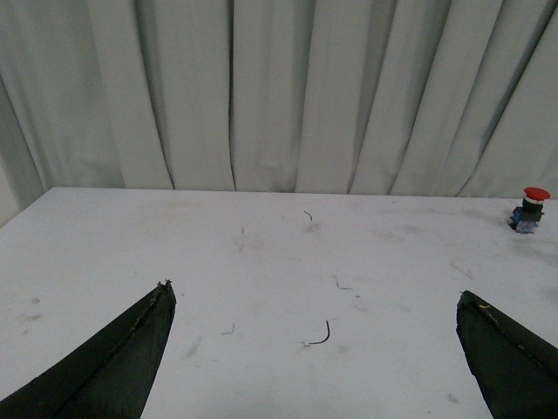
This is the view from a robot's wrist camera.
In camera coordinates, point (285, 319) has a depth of 42.2 cm.
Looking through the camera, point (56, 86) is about 56.2 cm away.
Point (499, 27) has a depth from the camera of 51.7 cm.
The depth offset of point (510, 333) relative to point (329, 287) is -39.3 cm.
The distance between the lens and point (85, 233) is 56.0 cm.
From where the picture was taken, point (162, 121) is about 60.9 cm away.
